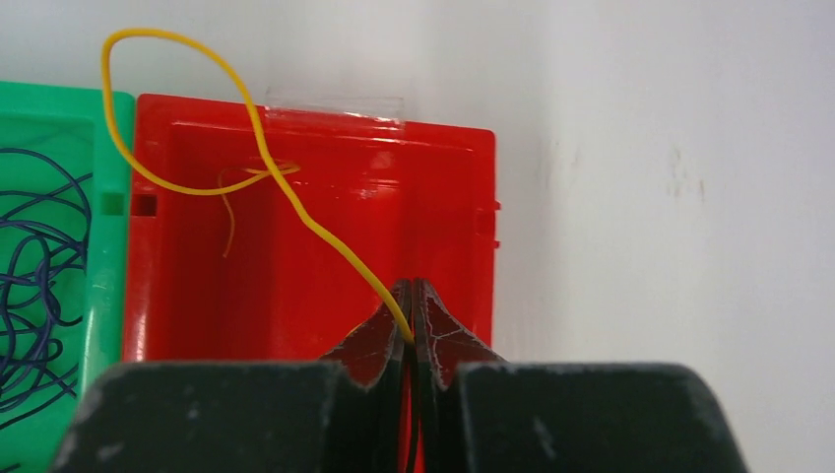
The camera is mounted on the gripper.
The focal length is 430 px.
Q1. left or right of the gripper, the green tray at x=50, y=115?
A1. Left.

Q2. Going 0.05 m along the direction the fingers point: short of the green tray at x=50, y=115 still?
A2. No.

